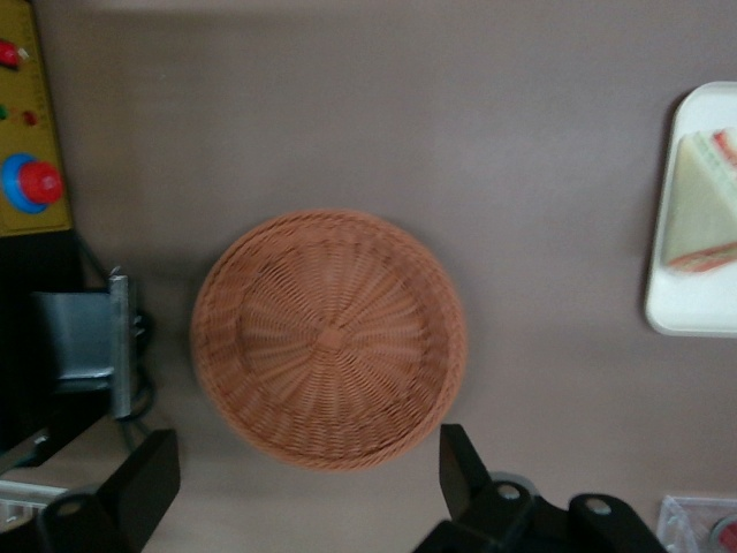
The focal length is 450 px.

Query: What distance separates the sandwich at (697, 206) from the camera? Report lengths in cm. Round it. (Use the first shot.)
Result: 48
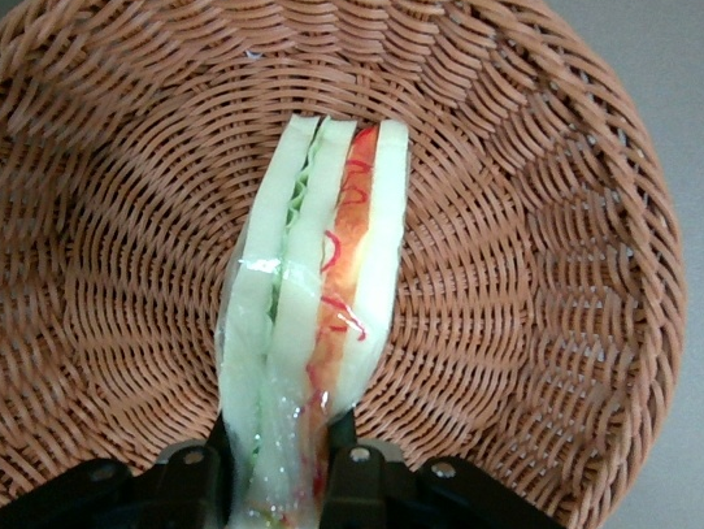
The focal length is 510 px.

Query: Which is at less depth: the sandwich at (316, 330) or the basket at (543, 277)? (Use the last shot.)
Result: sandwich
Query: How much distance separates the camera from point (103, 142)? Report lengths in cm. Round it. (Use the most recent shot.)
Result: 21
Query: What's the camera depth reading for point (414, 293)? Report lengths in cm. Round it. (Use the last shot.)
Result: 22
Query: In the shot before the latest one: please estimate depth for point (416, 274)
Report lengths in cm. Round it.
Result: 48
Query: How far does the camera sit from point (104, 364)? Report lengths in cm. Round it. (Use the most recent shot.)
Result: 24
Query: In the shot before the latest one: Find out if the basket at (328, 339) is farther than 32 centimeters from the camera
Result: Yes.
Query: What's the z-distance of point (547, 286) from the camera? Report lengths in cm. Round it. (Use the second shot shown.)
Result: 22
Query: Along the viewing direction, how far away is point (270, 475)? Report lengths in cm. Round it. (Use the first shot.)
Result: 57
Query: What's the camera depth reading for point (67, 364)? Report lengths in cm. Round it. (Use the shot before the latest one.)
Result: 48
